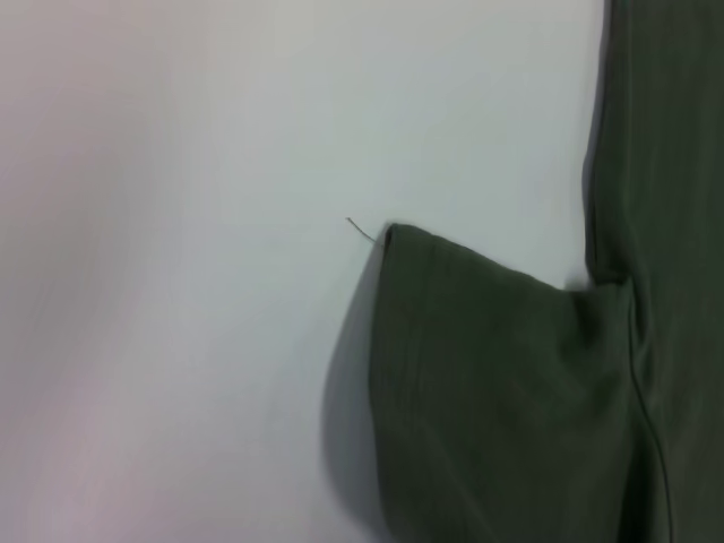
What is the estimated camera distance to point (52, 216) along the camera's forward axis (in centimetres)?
16.8

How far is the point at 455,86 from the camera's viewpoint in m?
0.240

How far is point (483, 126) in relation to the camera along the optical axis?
0.243 metres

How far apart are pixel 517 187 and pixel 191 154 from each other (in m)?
0.120

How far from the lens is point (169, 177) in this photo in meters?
0.183

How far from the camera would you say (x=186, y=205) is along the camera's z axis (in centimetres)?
18.4

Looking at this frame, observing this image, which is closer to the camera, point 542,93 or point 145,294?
point 145,294

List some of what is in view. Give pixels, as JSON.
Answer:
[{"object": "loose thread", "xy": [362, 232]}]

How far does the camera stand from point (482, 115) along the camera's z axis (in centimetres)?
24.4

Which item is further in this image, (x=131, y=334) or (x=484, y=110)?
(x=484, y=110)

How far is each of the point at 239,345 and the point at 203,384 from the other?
0.014 meters

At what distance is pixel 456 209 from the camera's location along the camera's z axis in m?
0.232

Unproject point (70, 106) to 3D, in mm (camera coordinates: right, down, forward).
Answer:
(-71, -42, 174)

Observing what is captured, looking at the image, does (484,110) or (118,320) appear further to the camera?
(484,110)

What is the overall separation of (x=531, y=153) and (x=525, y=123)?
11 millimetres

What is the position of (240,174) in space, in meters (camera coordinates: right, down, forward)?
(-0.032, -0.028, 0.192)

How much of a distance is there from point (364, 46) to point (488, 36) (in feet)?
0.185

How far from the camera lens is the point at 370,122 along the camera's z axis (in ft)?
0.715
